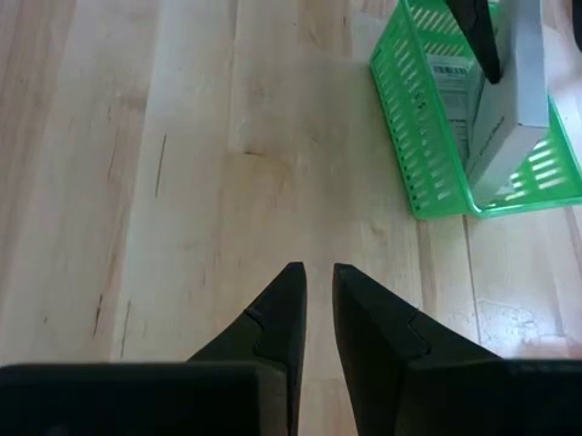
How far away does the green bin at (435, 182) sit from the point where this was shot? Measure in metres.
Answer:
0.234 metres.
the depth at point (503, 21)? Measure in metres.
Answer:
0.210 metres.
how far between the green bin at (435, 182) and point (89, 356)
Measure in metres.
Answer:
0.202 metres.
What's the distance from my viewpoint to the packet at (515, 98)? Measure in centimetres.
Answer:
19.1 centimetres.
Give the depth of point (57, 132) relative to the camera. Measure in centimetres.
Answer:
18.8 centimetres.
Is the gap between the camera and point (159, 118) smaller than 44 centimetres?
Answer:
Yes.
